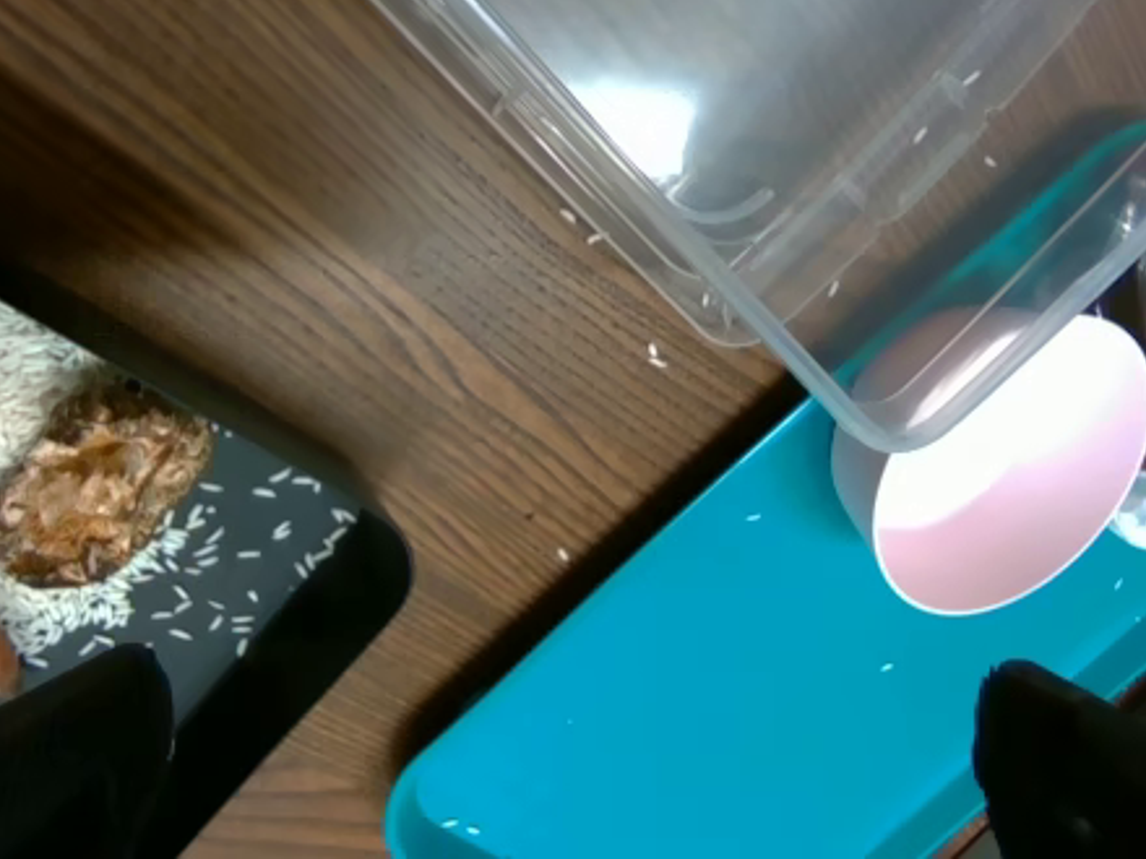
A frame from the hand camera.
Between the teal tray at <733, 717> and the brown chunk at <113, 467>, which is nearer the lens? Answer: the brown chunk
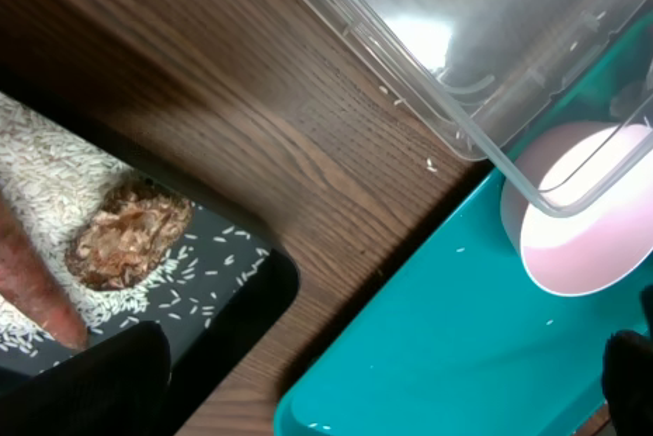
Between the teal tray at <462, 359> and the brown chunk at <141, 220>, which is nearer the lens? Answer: the brown chunk
